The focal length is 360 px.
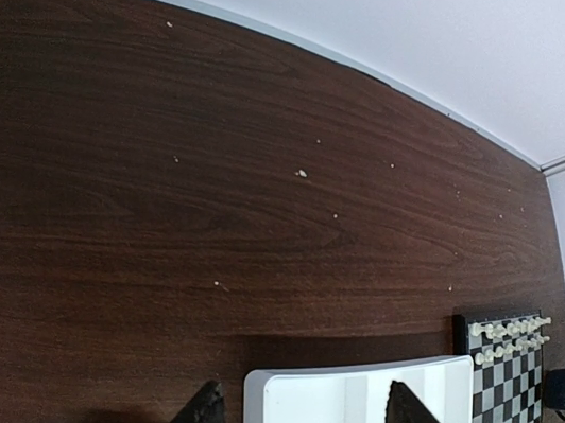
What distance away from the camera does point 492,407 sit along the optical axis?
388 millimetres

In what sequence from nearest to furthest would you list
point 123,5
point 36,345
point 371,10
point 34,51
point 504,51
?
point 36,345 → point 34,51 → point 123,5 → point 371,10 → point 504,51

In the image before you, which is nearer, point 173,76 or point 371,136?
point 173,76

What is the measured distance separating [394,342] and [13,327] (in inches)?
14.06

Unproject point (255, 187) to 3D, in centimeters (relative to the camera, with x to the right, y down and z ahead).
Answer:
(-2.5, -2.2, 32.8)

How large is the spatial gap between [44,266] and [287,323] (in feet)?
0.677

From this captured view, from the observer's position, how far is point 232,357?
10.74 inches

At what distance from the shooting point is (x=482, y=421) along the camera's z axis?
14.70 inches

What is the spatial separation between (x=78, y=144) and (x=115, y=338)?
156 millimetres

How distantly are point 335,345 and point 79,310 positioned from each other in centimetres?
22.7

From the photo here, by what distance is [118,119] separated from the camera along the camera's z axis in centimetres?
28.0

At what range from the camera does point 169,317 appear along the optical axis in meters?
0.259

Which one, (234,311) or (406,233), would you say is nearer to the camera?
(234,311)

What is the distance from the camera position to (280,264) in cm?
31.8

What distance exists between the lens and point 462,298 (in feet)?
1.420

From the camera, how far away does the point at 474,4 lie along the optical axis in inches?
13.84

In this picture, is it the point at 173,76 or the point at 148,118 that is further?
the point at 173,76

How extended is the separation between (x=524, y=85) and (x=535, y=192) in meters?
0.307

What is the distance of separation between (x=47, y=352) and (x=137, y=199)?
13.9cm

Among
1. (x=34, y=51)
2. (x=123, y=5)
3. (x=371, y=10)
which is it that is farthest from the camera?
(x=371, y=10)

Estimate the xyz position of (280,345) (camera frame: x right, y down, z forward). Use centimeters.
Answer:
(-0.2, 11.6, 29.6)

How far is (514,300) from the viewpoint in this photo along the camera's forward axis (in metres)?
0.505

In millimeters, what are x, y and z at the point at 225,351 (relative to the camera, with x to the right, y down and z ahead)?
(-47, 113, 272)
